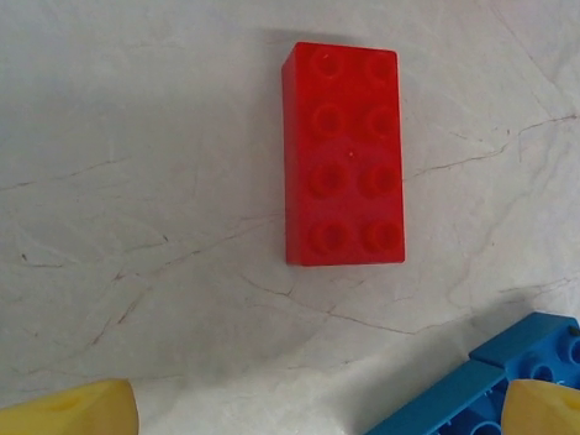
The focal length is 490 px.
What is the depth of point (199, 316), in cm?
14.2
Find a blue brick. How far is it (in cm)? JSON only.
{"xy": [547, 346], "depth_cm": 15.3}
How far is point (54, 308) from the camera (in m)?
0.132
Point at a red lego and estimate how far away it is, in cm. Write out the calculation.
Pixel: (341, 92)
Endpoints: (340, 46), (345, 264)
Apparent size = sqrt((345 - 340)^2 + (264 - 46)^2) = 218 px
Actual size ≈ 6.2 cm
Depth = focal length * actual size / apparent size = 490 * 6.2 / 218 = 13.9 cm
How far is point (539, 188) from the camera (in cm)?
17.9
